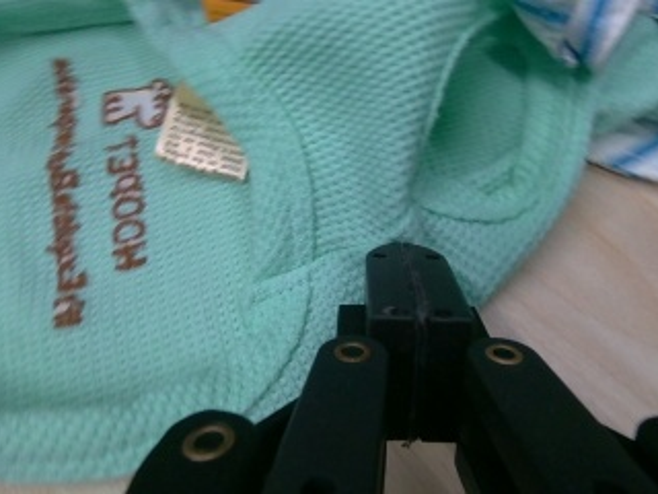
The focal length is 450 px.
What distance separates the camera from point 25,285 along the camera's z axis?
10.9 cm

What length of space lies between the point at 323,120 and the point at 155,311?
2.24 inches

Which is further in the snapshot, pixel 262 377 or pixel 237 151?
pixel 237 151

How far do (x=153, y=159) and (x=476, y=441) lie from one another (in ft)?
0.357

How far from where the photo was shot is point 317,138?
4.06 inches

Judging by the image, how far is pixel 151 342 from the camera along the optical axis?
9.8 centimetres

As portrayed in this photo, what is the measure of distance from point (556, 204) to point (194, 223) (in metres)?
0.092

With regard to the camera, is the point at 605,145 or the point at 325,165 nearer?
the point at 325,165

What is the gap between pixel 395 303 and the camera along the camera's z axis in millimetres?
75

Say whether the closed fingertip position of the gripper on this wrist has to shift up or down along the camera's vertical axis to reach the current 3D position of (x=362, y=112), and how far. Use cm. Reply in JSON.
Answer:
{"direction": "up", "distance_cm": 3.6}

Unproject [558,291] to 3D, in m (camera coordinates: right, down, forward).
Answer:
(0.059, 0.011, 0.111)

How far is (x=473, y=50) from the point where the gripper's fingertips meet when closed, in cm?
6.2

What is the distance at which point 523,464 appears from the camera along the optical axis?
0.048m

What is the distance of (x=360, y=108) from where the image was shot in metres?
0.097

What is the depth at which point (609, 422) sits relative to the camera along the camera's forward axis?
9.7 cm

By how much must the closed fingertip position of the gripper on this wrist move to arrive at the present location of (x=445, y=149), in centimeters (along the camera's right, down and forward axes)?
(1.4, -3.2, 0.2)

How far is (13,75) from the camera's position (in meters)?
0.163

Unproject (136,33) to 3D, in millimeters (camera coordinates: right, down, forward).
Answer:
(-70, -78, 168)

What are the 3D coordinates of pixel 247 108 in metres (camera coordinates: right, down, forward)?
(-0.019, -0.034, 0.109)

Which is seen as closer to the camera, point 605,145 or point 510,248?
point 510,248

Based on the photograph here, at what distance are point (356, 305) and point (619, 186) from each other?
0.289 ft

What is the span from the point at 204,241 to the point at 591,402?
9.9 centimetres

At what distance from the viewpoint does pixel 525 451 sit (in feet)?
0.158

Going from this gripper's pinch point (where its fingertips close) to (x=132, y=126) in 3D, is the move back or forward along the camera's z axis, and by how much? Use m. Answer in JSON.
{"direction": "forward", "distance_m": 0.026}
